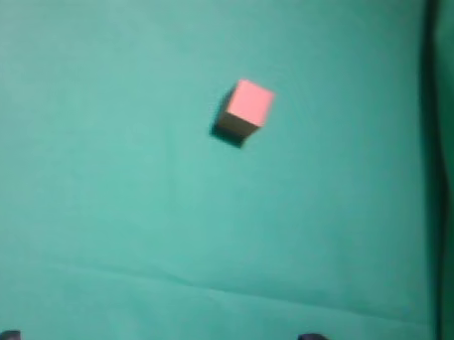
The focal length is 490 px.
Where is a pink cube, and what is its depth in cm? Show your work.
Location: (243, 114)
Opposite edges: (234, 135), (257, 85)
Span in the image = √((257 − 234)² + (135 − 85)²) = 55 px
True span ≈ 4.2 cm
Depth = focal length × true span ÷ span in the image = 490 × 4.2 ÷ 55 = 37.4 cm
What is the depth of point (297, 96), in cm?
42.4
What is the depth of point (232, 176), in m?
0.395
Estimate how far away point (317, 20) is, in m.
0.444
